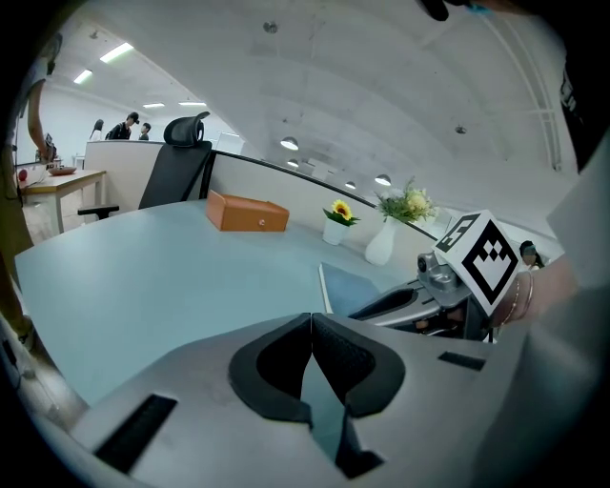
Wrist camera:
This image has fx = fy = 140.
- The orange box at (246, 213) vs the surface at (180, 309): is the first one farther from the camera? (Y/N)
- Y
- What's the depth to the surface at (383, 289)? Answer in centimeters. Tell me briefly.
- The surface at (383, 289) sits 35.8 centimeters from the camera.
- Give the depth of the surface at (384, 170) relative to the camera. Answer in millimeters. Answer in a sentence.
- In this image, the depth of the surface at (384, 170) is roughly 4418 millimeters.
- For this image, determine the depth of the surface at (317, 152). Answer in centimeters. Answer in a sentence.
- From the viewpoint of this photo, the surface at (317, 152) is 503.1 centimeters away.
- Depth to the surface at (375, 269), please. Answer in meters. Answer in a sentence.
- From the viewpoint of this photo, the surface at (375, 269) is 0.497 meters away.
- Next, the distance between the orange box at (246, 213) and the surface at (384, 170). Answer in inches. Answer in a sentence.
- A straight line from the orange box at (246, 213) to the surface at (384, 170) would be 218.8 inches long.
